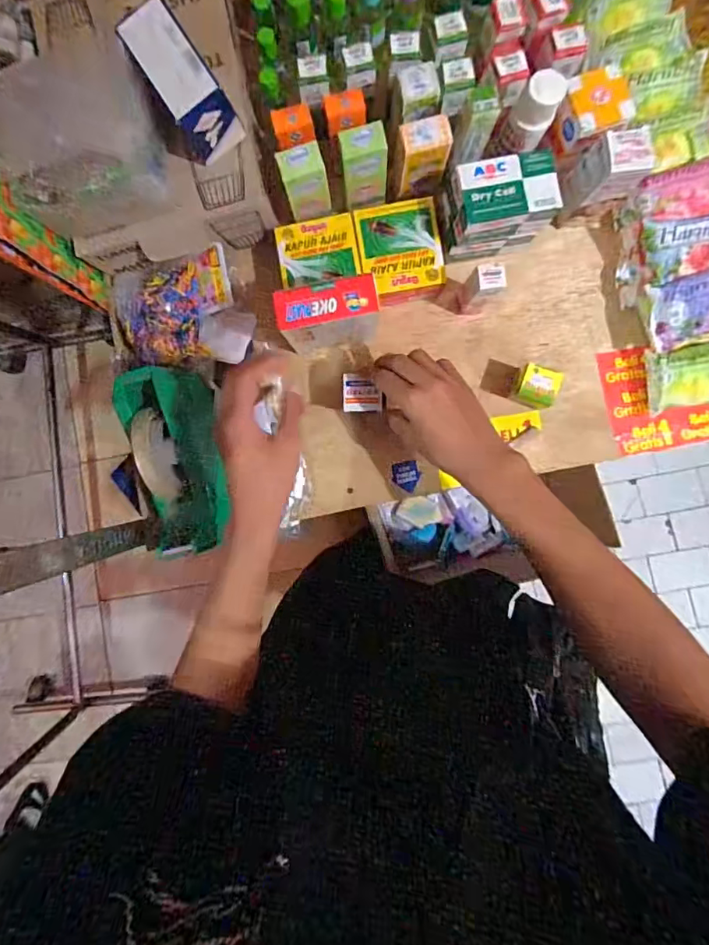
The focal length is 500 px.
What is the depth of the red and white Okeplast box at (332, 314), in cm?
51.9
